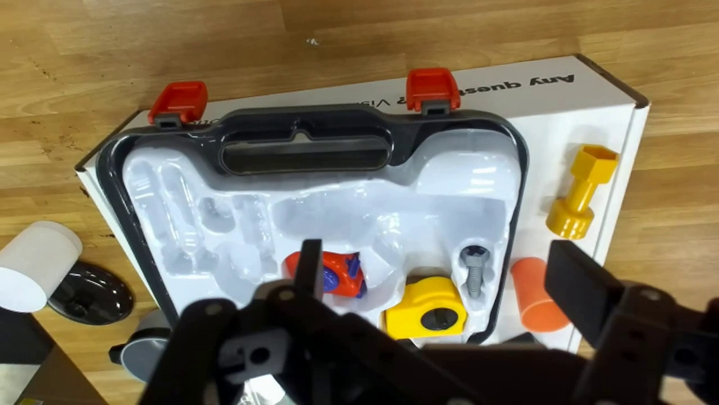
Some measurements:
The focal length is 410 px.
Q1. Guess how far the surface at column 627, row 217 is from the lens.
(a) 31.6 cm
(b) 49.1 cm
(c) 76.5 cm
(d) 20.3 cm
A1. b

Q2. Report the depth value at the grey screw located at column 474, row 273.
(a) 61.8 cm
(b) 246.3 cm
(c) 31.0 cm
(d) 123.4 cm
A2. c

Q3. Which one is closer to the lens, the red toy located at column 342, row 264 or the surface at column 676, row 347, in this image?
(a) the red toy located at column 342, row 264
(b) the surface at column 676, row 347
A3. b

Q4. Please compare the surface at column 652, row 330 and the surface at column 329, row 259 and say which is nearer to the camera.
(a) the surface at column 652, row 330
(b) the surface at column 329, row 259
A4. a

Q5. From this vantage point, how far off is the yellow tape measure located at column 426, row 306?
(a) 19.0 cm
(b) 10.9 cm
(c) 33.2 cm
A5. c

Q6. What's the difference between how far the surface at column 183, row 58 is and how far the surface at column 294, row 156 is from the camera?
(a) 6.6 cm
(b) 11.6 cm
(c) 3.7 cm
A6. b

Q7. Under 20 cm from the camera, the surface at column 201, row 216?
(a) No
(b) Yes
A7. a

